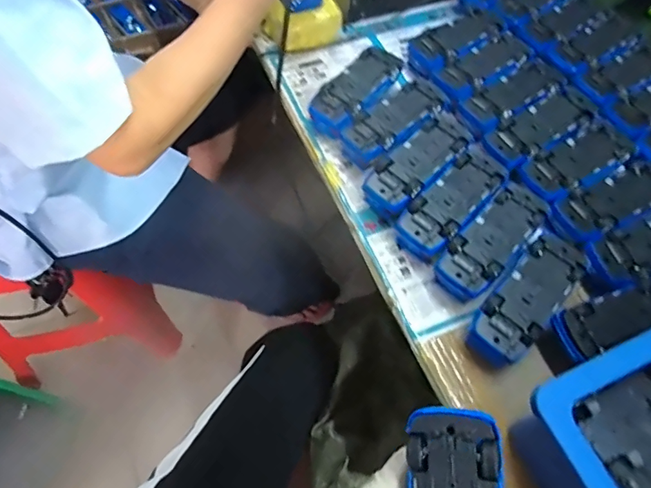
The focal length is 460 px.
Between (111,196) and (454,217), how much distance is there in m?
0.46

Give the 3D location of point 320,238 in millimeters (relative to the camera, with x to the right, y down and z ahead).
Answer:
(-12, -12, 1048)

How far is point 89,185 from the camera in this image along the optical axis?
2.040 feet

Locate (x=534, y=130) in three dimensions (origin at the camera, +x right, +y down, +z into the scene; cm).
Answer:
(22.7, -12.3, 50.9)

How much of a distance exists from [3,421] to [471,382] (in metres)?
1.07

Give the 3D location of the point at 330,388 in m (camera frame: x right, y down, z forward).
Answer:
(0.007, 0.209, 0.672)

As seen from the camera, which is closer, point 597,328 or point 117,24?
point 597,328

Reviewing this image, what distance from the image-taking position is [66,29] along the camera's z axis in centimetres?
37.1

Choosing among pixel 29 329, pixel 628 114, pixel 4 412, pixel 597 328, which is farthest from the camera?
pixel 4 412

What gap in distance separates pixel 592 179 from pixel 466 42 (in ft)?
0.75

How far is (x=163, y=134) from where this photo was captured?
1.516 ft

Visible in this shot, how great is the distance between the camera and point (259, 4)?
0.46 m

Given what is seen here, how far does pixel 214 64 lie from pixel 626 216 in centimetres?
43.3

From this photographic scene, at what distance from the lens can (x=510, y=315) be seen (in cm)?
40.6

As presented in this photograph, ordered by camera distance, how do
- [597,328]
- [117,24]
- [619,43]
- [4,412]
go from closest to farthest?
[597,328]
[619,43]
[4,412]
[117,24]

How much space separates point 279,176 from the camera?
1.08 metres

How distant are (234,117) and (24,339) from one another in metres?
0.61

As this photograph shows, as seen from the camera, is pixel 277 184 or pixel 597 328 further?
pixel 277 184

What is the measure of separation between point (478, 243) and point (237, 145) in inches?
30.47

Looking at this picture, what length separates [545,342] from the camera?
1.306 feet

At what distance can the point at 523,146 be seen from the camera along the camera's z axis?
1.640 feet

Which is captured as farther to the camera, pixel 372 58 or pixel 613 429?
pixel 372 58

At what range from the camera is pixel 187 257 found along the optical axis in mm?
692
